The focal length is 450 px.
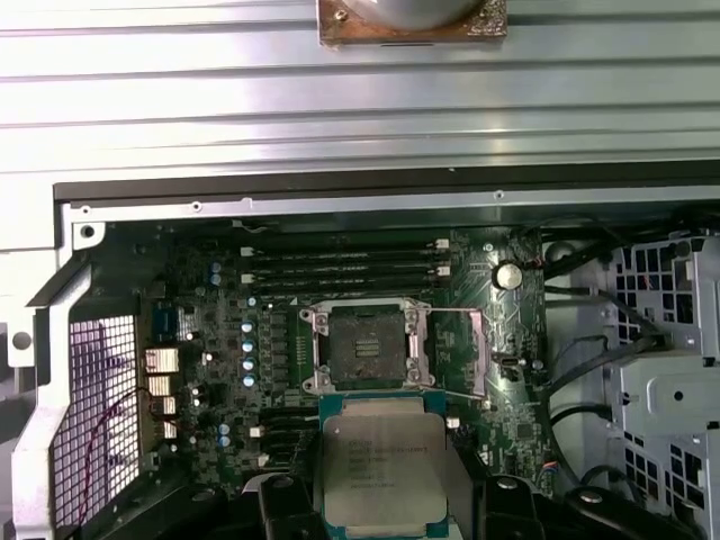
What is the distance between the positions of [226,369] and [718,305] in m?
0.340

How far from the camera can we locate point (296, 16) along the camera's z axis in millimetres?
377

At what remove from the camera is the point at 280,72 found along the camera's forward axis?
0.374 metres

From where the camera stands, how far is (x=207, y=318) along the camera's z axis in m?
0.347

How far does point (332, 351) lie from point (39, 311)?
0.194m

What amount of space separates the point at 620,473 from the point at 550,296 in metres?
0.154

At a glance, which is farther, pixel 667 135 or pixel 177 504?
pixel 667 135

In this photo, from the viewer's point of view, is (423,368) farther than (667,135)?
No

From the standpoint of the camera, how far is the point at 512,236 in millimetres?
354

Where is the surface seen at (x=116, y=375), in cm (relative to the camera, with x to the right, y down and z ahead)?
(-15.4, 6.3, 28.1)

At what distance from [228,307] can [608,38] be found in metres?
0.394

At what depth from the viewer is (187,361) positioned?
1.131ft

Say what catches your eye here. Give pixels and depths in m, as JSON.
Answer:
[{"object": "motherboard socket", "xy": [366, 341], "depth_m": 0.348}, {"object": "cpu", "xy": [381, 464], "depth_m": 0.154}]

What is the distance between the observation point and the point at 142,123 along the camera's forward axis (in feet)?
1.210

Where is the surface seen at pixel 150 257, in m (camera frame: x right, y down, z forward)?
(-0.130, -0.012, 0.278)

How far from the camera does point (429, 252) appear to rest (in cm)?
34.9

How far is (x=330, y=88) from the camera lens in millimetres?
375

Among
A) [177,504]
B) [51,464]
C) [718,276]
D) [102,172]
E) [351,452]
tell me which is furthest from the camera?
[102,172]
